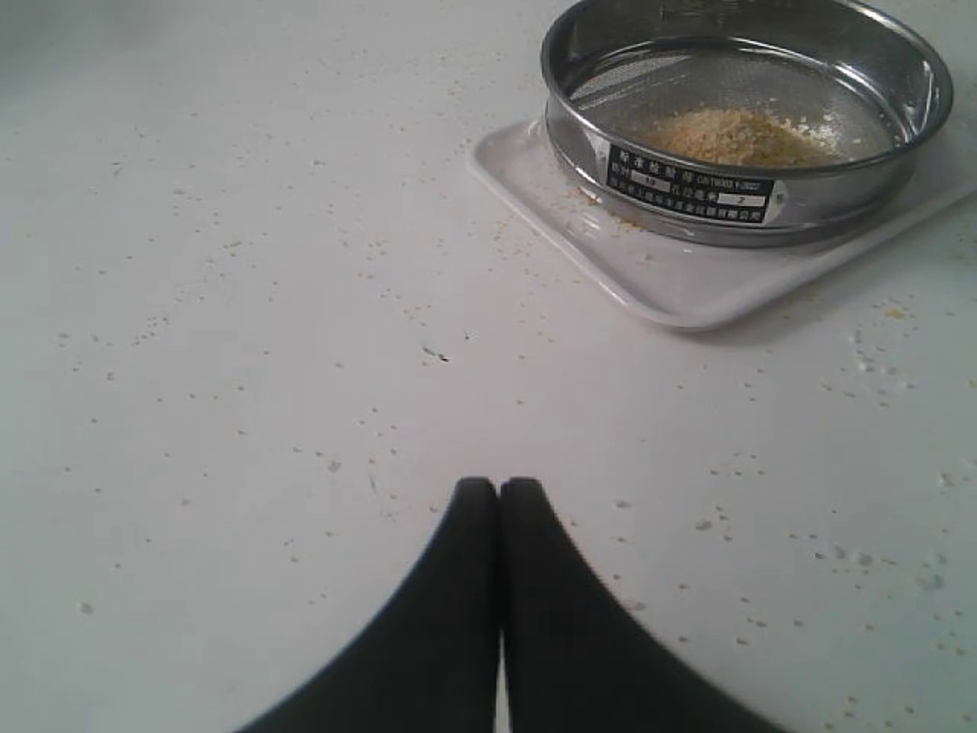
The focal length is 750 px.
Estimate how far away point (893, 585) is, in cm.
23.6
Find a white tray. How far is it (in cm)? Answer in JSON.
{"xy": [677, 283], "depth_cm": 34.5}
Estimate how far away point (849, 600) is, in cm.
23.2
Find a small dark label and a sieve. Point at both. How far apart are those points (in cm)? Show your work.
Small dark label: at (666, 187), depth ≈ 34.3 cm
Sieve: at (829, 67), depth ≈ 44.2 cm
Gap in the image plane ≈ 14.7 cm
Depth gap = 44.2 − 34.3 = 9.9 cm
Distance = √(gap in the image plane² + depth gap²) = √(14.7² + 9.9²) = 17.7 cm
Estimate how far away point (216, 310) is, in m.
0.343
